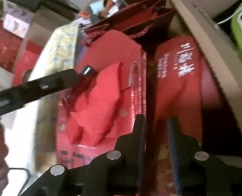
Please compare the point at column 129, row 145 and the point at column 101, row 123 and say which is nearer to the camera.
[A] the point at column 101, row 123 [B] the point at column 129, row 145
B
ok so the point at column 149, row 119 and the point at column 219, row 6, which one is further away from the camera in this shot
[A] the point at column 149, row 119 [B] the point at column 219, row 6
B
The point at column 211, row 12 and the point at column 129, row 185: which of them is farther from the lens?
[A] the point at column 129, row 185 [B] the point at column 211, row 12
B
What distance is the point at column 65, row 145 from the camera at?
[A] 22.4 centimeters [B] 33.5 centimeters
A
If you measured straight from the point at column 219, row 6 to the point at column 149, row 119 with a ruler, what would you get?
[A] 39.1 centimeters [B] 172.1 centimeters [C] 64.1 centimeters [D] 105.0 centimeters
A
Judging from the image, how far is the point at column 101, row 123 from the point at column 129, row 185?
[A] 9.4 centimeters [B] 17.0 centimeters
A
